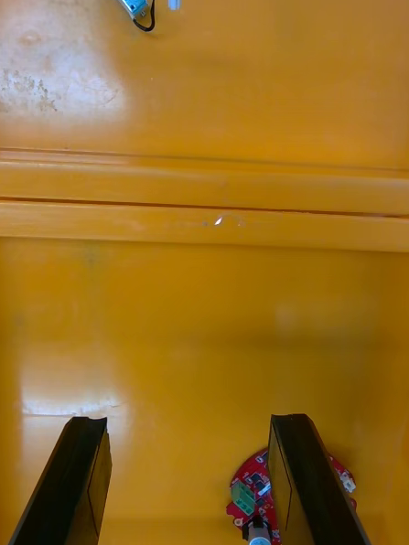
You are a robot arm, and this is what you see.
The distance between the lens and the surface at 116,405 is 0.25 meters.
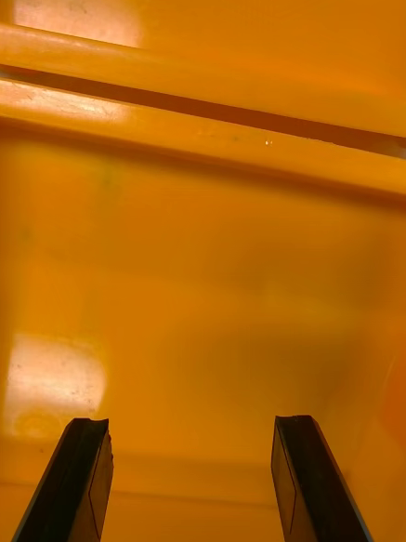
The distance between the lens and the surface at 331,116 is 0.16 meters.
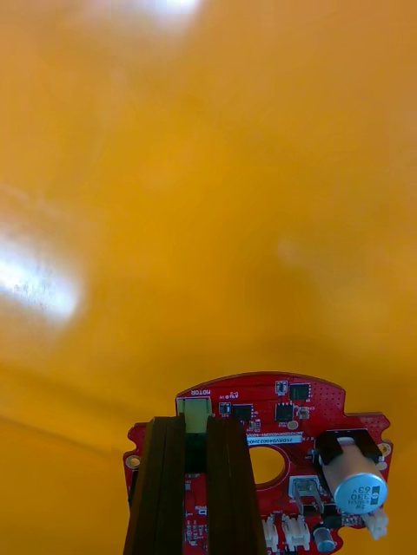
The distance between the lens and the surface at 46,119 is 0.12 meters.
